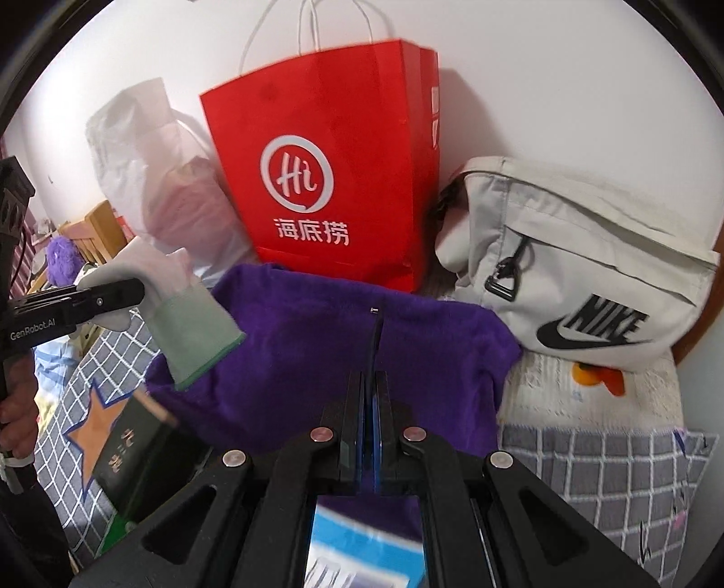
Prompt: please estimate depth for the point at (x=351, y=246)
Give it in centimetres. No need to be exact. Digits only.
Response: 28

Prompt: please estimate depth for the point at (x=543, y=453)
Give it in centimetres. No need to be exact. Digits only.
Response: 18

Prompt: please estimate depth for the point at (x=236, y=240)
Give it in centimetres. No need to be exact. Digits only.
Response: 36

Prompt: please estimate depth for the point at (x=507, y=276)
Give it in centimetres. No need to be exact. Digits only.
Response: 23

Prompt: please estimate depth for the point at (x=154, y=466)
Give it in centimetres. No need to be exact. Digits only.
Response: 16

